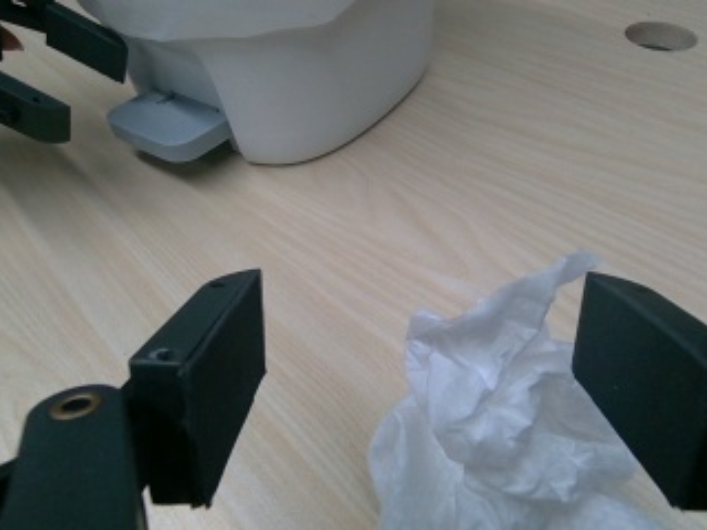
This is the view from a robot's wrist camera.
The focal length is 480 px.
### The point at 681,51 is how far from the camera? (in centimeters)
approx. 32.7 centimeters

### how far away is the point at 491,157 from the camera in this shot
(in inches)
approx. 10.5 inches

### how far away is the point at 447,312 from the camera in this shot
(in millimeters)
approx. 202 millimeters

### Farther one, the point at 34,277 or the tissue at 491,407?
the point at 34,277

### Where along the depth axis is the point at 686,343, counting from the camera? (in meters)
approx. 0.069 meters

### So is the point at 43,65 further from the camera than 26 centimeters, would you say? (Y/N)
Y

